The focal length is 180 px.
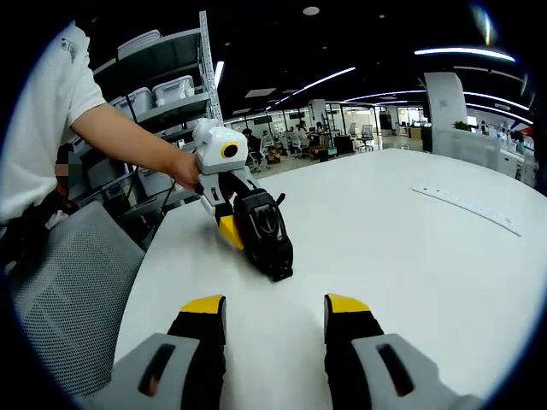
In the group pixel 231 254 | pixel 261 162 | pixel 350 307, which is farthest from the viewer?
pixel 261 162

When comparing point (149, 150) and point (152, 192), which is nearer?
point (149, 150)

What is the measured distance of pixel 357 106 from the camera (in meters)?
4.99

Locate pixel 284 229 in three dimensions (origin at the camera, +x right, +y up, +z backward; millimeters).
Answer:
(8, -21, -197)

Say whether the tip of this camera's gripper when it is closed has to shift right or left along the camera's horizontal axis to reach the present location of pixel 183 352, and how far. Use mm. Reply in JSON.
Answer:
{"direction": "left", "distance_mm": 40}

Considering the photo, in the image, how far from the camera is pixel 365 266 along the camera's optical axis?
17.7 cm

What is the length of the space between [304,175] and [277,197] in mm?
187

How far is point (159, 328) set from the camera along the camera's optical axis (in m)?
0.13

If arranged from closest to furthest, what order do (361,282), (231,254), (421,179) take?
(361,282), (231,254), (421,179)

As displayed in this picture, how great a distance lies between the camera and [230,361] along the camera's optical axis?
4.10 inches

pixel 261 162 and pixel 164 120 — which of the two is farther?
pixel 261 162

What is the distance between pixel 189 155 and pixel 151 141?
0.09 meters

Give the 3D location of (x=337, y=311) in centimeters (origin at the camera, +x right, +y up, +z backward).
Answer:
(3.1, -5.2, -7.9)

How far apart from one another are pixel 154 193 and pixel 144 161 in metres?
1.09

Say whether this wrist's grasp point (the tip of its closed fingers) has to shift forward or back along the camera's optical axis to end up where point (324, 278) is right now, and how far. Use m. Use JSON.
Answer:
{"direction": "forward", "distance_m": 0.052}

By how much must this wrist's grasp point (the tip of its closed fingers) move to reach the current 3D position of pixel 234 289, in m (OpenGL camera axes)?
(-0.052, -0.027, -0.061)

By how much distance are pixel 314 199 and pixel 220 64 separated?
3431 mm

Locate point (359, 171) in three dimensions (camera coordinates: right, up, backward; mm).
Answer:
(255, 122, -511)

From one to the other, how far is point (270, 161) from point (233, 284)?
15.454ft

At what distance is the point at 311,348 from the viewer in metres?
0.11

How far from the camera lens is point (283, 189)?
47.9 cm

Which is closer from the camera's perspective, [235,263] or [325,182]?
[235,263]

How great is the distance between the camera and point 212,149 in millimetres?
235

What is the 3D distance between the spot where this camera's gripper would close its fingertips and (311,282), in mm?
61

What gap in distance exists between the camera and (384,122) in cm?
484.3

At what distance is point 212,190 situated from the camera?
25.8cm

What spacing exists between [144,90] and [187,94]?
355 mm
